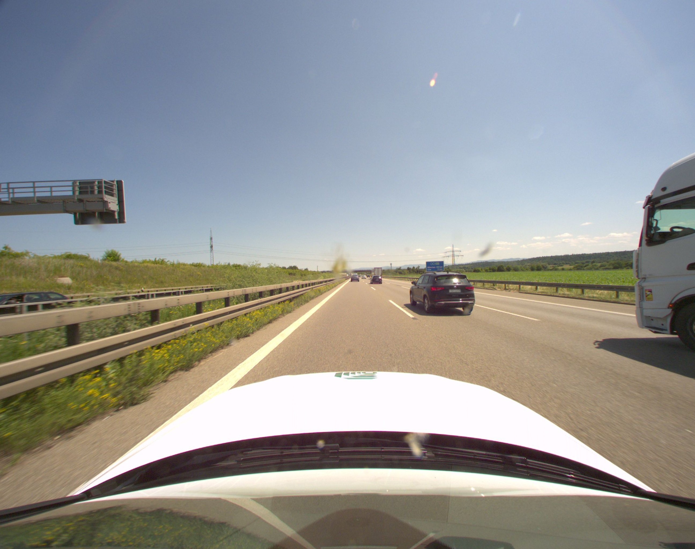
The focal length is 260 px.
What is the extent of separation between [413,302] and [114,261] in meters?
50.7

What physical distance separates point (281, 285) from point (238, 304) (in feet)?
14.5

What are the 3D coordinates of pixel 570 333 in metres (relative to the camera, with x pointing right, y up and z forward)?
(5.34, -1.45, 6.37)

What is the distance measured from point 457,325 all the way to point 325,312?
5.02 metres

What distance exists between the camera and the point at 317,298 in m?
17.0

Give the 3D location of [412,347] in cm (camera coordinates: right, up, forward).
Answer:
(123, -150, 534)

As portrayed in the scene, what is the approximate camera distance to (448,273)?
28.3 ft

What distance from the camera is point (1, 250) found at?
26.5m

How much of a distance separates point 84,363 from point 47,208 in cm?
2201

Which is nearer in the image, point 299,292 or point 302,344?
point 302,344

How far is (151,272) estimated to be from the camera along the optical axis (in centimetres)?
4004

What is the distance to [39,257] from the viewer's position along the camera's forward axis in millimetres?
27753

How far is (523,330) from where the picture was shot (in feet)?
22.1

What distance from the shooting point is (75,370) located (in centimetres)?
301

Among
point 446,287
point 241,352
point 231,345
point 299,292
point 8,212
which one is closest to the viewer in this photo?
point 241,352

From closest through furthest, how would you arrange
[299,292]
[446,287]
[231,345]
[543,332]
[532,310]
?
1. [231,345]
2. [543,332]
3. [446,287]
4. [532,310]
5. [299,292]

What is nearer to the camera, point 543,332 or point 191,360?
point 191,360

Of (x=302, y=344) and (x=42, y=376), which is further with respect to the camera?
(x=302, y=344)

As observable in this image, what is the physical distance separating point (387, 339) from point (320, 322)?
3052 mm

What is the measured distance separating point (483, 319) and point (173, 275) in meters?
48.8

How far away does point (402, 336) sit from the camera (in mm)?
6293

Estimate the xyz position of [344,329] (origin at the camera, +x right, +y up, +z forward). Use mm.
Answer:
(-230, -1542, 7166)

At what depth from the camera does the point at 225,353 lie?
508 centimetres
